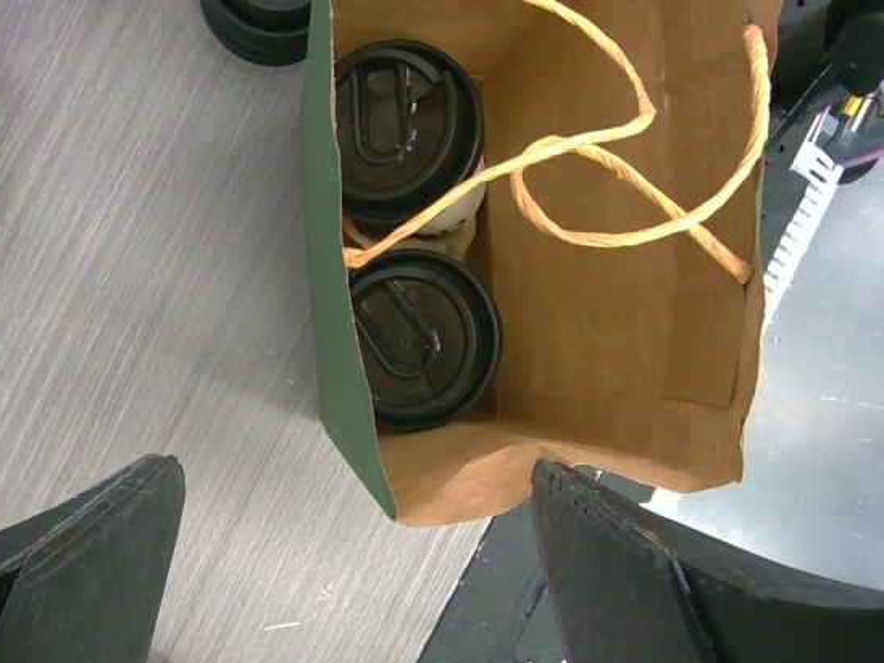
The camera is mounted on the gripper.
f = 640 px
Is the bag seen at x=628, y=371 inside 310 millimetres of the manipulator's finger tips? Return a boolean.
true
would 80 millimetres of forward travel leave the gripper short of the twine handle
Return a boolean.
false
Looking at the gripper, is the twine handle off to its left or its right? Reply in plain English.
In this image, the twine handle sits on the gripper's right.
